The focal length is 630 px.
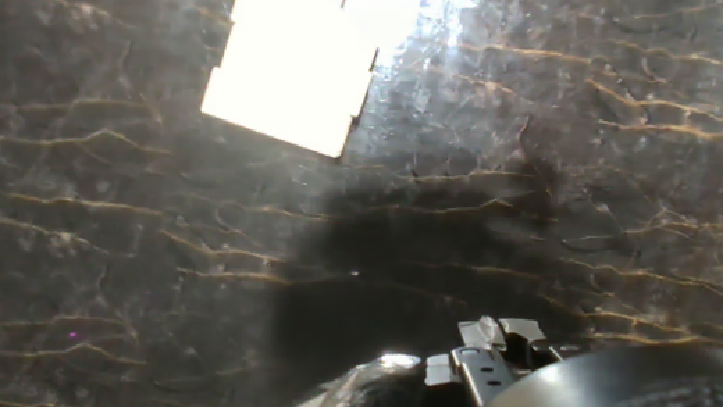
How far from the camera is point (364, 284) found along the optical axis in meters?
0.429

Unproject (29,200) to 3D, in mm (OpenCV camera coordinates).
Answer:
(-215, -2, 421)

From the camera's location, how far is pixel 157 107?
16.09 inches

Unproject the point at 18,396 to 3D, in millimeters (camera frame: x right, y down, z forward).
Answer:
(-236, 133, 448)

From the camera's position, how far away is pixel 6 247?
42.8 centimetres

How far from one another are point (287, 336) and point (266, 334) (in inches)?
0.56

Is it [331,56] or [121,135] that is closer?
[331,56]

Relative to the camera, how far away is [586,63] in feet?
1.312

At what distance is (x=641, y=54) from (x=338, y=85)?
0.206 metres

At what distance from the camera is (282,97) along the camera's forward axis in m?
0.336

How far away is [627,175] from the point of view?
0.413 metres

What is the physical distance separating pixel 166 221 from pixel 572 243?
27.2cm

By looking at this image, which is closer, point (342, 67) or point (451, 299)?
point (342, 67)

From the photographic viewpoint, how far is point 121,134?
0.412 metres

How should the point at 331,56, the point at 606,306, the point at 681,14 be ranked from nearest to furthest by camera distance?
the point at 331,56
the point at 681,14
the point at 606,306

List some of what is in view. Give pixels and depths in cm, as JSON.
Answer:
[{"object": "Jenga", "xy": [294, 65], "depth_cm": 33.3}]

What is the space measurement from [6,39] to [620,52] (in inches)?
15.25

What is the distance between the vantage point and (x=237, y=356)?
44.0 cm
